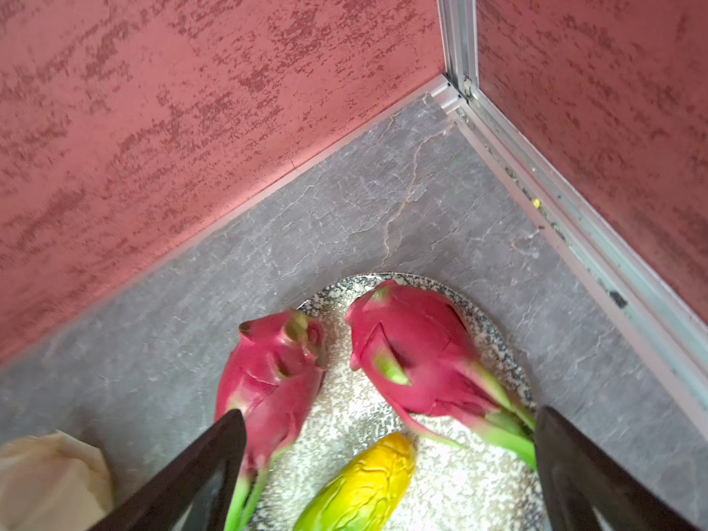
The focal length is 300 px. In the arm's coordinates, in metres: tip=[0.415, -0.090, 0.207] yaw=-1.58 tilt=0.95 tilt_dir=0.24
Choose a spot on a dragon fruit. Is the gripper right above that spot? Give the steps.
Dragon fruit: pixel (412, 341)
Going straight down, the gripper lands at: (445, 421)
Error right in the picture ≈ -0.017 m
Error up in the picture ≈ 0.047 m
Picture right, in the arm's axes = (cos(yaw), sin(yaw)) = (cos(-1.58), sin(-1.58)) = (-0.009, -1.000)
Picture up, in the arm's axes = (-sin(yaw), cos(yaw)) = (1.000, -0.009)
Move = error right × picture right + error up × picture up = -0.017 × (-0.009, -1.000) + 0.047 × (1.000, -0.009) = (0.047, 0.017) m
Goal = tip + move = (0.415, -0.090) + (0.047, 0.017) = (0.462, -0.073) m
Length of the move = √(0.047² + 0.017²) = 0.050 m
Lined up (within 0.02 m)? 0.050 ≥ 0.02, so no
